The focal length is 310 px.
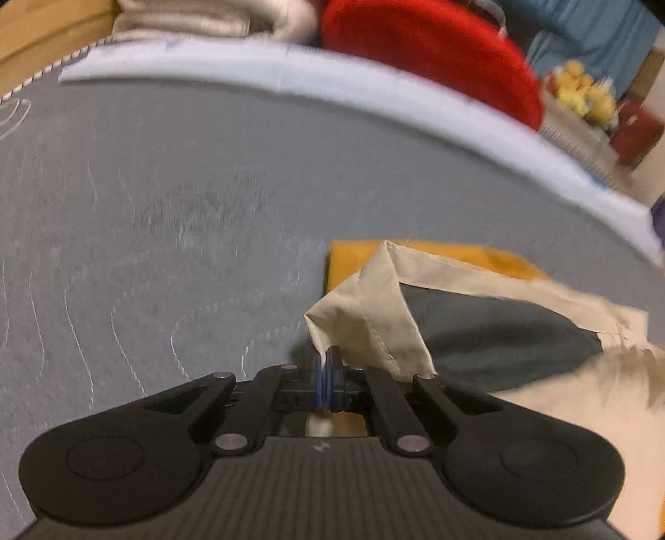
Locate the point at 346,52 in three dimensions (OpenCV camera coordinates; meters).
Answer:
(0.049, -0.490, 0.544)

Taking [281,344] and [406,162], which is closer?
[281,344]

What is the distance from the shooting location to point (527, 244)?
0.389 metres

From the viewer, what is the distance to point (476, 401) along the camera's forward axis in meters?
0.079

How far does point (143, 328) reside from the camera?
197mm

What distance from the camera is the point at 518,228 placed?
1.321 feet

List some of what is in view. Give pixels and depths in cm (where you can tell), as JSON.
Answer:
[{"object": "grey quilted bed cover", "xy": [166, 232], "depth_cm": 24.9}, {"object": "red cushion", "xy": [428, 45], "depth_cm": 48.5}, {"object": "cream garment", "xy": [374, 307]}]

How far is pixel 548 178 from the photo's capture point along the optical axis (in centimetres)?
53.2

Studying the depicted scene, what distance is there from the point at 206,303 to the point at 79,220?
169 mm

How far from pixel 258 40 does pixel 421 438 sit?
700 mm

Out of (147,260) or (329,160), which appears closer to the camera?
(147,260)

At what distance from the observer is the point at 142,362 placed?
7.24 inches

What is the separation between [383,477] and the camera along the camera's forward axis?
5.0cm

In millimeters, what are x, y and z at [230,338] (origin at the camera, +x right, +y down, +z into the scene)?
(-68, 45, 212)

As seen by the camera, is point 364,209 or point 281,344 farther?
point 364,209

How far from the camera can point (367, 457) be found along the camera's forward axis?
0.185ft

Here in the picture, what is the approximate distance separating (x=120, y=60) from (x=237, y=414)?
675mm

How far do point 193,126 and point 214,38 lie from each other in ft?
1.054
